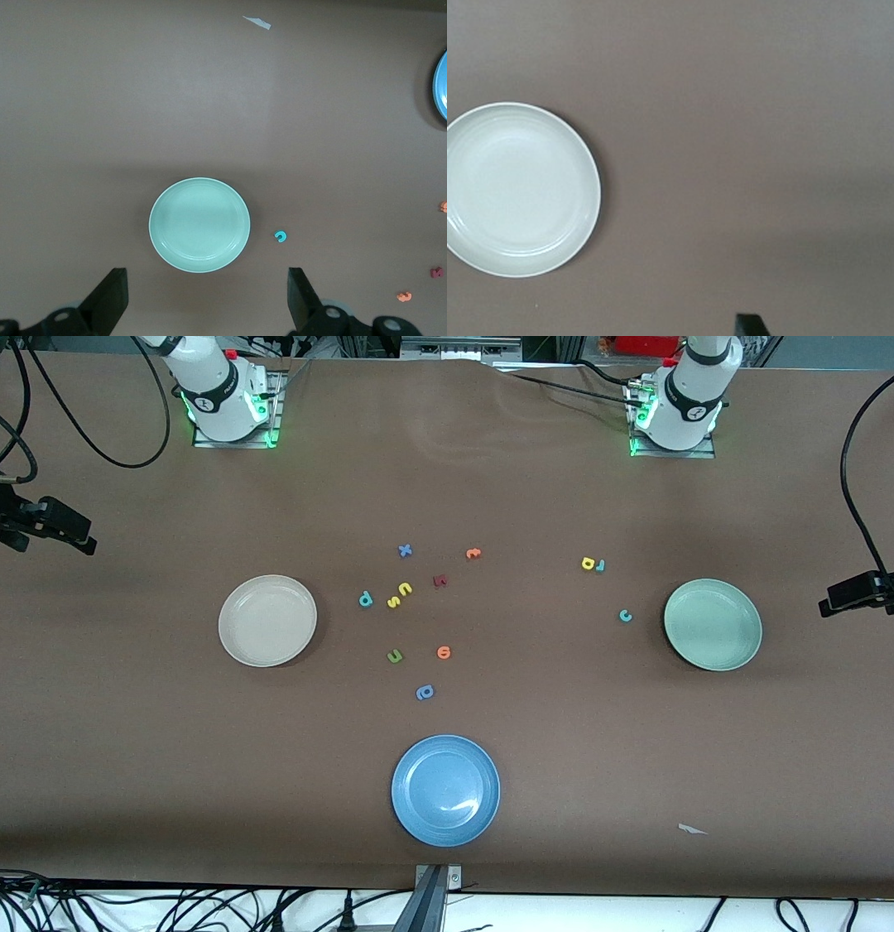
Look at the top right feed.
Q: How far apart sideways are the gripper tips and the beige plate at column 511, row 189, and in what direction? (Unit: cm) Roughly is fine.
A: I'd say 12cm to the left.
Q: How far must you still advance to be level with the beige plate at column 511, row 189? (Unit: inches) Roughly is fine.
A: The beige plate at column 511, row 189 is 16in ahead.
